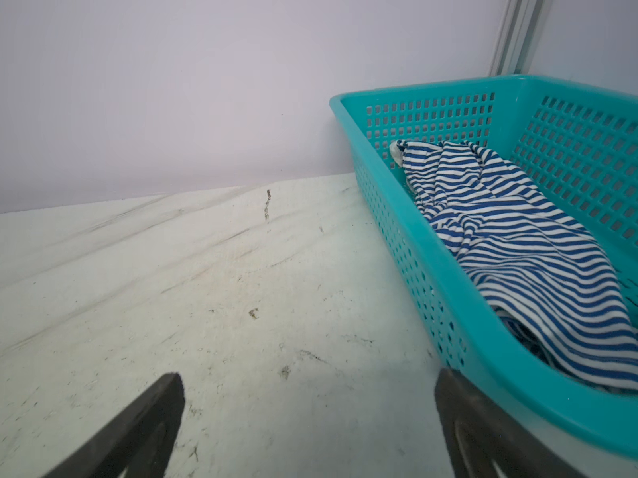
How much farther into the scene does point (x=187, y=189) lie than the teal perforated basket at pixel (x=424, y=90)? 8.9 cm
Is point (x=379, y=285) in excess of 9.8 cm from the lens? yes
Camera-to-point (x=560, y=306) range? 18.1 cm
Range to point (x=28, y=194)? 39.9 cm
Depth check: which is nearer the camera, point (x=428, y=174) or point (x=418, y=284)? point (x=418, y=284)
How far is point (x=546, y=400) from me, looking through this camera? 7.5 cm
